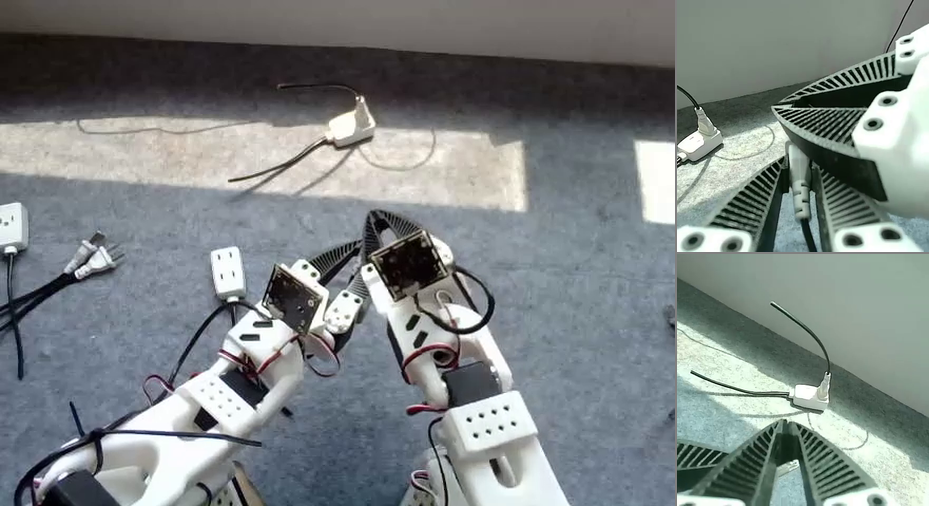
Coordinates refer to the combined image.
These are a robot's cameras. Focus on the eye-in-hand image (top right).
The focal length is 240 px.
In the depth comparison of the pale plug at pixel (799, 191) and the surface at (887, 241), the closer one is the surface at (887, 241).
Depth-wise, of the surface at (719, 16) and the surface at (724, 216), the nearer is the surface at (724, 216).
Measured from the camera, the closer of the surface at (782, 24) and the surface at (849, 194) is the surface at (849, 194).
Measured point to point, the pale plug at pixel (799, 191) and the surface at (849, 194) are 3 centimetres apart.
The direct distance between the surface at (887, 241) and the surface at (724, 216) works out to 5 centimetres.
